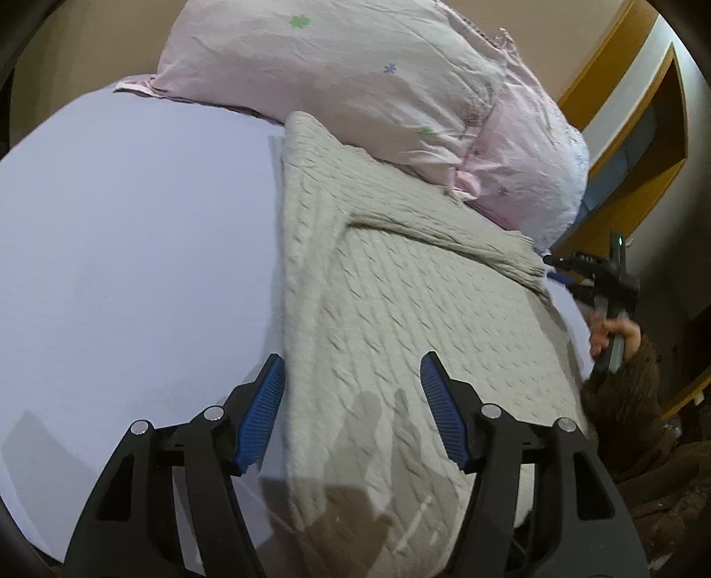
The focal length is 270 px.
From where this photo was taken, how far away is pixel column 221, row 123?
266 millimetres
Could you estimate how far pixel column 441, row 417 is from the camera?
88 millimetres
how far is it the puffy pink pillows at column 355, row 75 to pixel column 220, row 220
298 millimetres
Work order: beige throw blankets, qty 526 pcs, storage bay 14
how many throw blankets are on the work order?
The work order lists 526 pcs of beige throw blankets.
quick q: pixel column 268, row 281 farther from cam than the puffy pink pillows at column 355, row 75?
no
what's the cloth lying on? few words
A bed with a pale lavender sheet
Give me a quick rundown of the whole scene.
A light beige textured cloth or blanket is spread over a pale lavender sheet on a bed, with pale pink patterned pillows behind it. Black gripper fingers with blue pads are in the foreground. On the right, a hand in a dark sleeve holds another black gripper-like device near the far edge of the cloth.
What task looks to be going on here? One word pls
Folding
